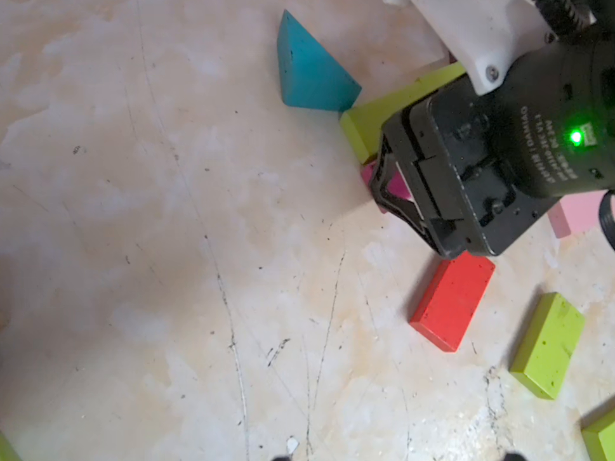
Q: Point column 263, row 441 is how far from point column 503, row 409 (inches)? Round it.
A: About 6 in.
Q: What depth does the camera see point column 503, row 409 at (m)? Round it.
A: Maybe 0.25 m.
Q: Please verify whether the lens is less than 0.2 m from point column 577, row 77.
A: yes
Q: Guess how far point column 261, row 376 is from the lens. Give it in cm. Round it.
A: Point column 261, row 376 sits about 23 cm away.
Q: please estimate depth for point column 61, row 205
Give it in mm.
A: 230 mm or so.
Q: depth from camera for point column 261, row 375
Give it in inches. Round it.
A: That's 9 in.
